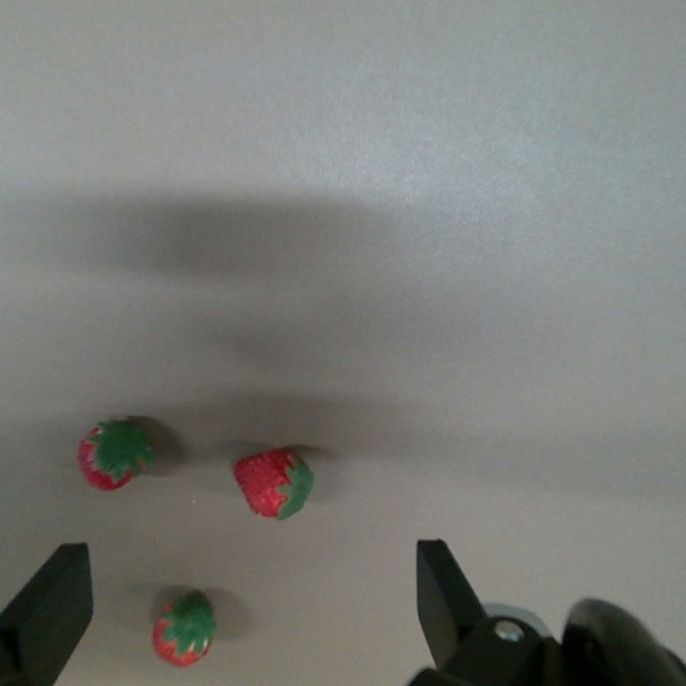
- How far do I shift left or right to line up with the green-capped strawberry located at <113, 450>?
- 7.2 cm left
- How much reach is still needed along the approach axis to get level with the green-capped strawberry located at <113, 450>?
- 9.7 cm
